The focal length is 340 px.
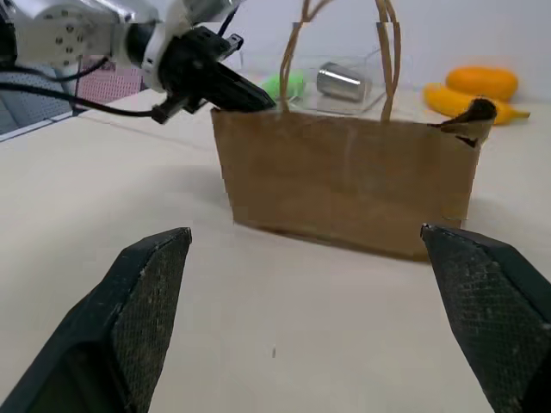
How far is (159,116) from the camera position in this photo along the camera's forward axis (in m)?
0.271

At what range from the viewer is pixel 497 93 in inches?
21.98

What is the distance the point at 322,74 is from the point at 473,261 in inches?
23.66

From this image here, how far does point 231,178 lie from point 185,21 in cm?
13.8

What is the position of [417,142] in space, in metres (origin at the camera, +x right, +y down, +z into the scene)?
(0.105, -0.046, 0.243)

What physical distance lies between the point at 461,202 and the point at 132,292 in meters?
0.257

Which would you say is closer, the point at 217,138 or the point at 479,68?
the point at 217,138

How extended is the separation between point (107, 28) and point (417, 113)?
0.477 meters

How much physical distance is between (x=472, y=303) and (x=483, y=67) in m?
0.654

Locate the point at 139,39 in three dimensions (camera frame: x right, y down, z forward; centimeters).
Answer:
(-11.1, -14.0, 28.2)

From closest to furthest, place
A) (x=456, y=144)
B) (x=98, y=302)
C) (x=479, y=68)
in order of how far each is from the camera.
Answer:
(x=98, y=302), (x=456, y=144), (x=479, y=68)

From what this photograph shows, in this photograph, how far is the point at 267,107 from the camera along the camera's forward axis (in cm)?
29.9

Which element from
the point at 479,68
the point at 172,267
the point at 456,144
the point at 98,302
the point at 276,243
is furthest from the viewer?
the point at 479,68

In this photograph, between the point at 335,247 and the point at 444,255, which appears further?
the point at 335,247

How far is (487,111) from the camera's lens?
0.253m

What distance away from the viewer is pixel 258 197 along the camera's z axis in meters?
0.318

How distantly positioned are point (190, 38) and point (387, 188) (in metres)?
0.204

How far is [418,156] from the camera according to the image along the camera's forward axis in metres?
0.248

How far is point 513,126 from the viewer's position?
0.504m

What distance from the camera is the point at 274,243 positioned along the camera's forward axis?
0.325 meters

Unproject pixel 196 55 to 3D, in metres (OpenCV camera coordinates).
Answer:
(-0.062, -0.124, 0.278)

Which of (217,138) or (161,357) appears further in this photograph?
(217,138)

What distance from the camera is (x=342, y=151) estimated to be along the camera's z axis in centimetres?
26.6
